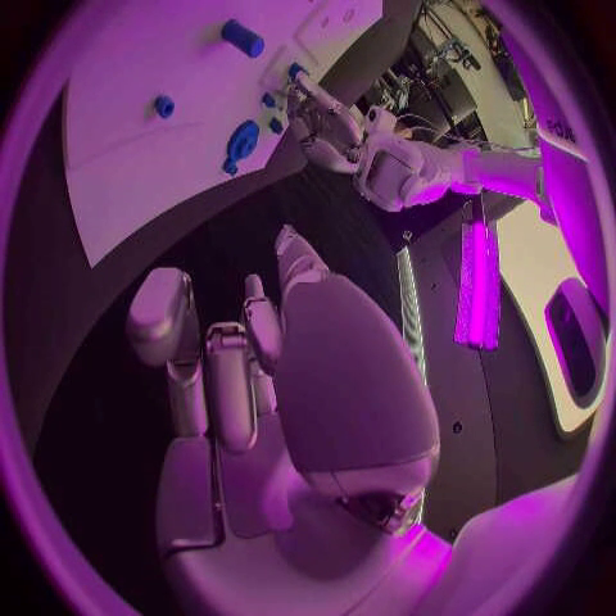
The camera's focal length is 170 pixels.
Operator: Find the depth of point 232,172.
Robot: About 24.3cm
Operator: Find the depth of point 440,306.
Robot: About 146.3cm
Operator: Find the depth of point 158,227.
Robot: About 20.0cm
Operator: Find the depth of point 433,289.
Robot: About 163.9cm
